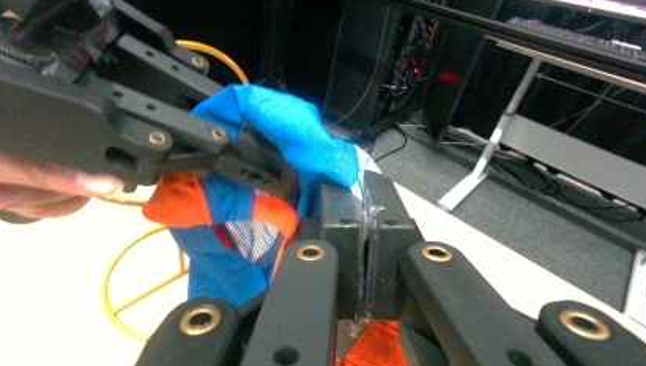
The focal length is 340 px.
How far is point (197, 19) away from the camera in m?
1.288

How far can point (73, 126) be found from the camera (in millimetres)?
96

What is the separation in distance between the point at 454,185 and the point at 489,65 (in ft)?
2.262

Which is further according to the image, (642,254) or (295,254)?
(642,254)

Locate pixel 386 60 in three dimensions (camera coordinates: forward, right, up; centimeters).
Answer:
(152.3, 28.3, 54.2)

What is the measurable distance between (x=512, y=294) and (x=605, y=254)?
145.3cm

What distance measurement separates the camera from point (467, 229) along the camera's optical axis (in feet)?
1.718

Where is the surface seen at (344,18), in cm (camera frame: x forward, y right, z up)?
(143.4, 8.9, 69.0)

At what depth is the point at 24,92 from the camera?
0.088 metres

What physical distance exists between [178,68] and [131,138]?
0.054m

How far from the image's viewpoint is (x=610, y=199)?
1792 mm

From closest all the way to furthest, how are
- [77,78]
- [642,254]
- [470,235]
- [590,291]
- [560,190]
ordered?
[77,78] → [470,235] → [590,291] → [642,254] → [560,190]

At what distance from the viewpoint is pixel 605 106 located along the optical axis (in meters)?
1.554

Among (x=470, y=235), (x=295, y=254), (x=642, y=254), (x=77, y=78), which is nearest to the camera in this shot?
(x=295, y=254)

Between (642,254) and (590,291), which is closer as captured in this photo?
(590,291)

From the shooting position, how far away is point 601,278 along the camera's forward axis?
1.369m

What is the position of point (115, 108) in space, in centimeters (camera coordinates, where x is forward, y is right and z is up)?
(10.5, -6.5, 2.3)

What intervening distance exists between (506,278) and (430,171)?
1391mm

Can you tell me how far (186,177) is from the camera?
0.466 ft

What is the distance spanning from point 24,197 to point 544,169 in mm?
2278

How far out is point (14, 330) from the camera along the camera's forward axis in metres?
0.305

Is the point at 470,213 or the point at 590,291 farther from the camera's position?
the point at 470,213

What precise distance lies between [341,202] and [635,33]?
5.712ft
